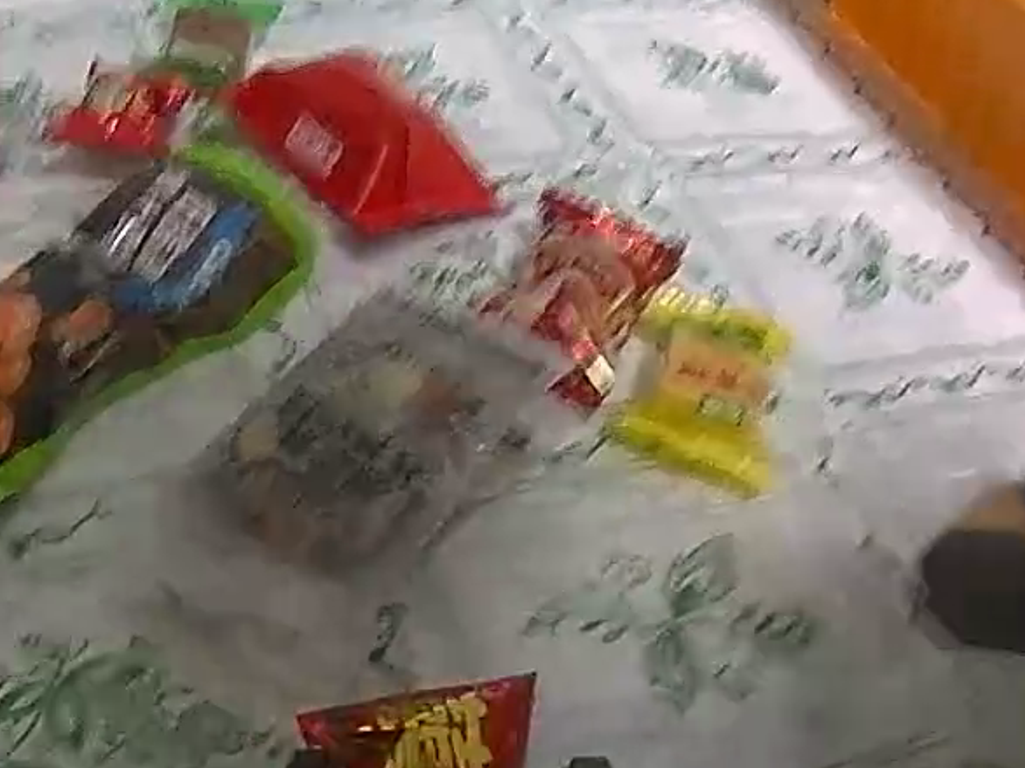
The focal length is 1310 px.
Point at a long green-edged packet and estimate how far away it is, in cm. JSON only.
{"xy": [74, 355], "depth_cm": 22.7}
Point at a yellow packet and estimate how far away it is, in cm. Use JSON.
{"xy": [702, 397], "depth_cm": 25.7}
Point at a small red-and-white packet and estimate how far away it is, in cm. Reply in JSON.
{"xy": [592, 288], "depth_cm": 27.1}
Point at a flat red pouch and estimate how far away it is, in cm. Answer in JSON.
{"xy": [358, 137], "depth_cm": 28.5}
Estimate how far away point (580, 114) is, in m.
0.336
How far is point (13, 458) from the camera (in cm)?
21.9
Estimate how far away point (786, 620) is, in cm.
23.4
